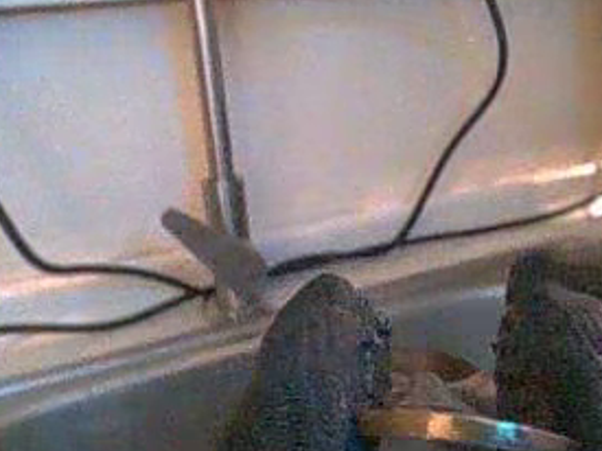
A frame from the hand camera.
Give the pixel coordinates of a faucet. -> (202, 3)
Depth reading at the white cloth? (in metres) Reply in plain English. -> No white cloth in view, so I can't say.
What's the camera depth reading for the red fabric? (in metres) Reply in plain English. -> I can't see the red fabric here.
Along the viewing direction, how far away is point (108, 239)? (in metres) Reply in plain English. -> Its depth is about 0.595 meters.
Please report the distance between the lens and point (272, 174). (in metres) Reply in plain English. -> Maybe 0.638 meters.
